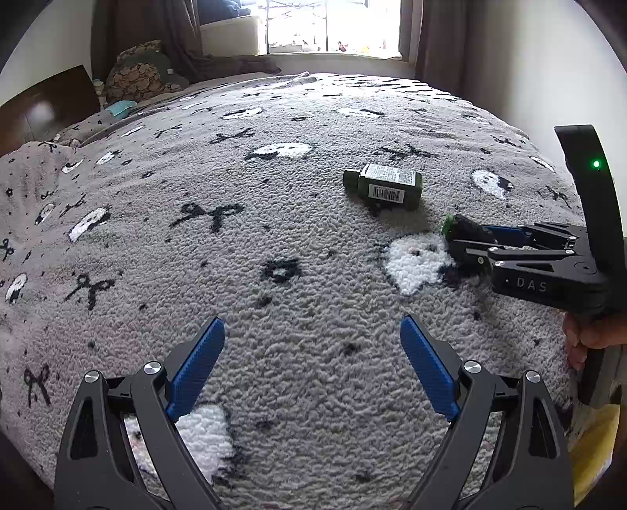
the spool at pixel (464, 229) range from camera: 17.6 centimeters
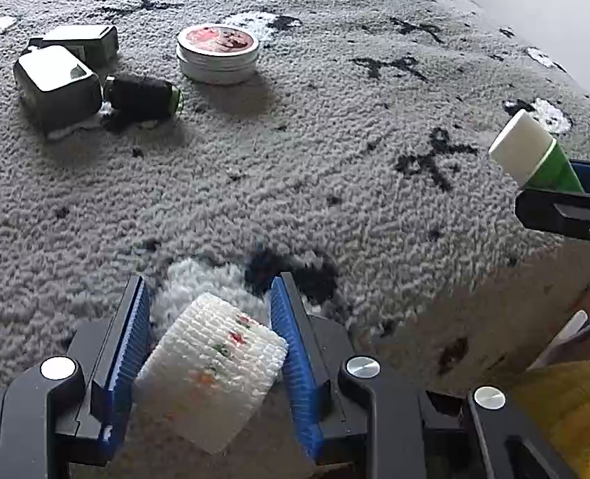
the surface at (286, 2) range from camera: 46.2 centimeters
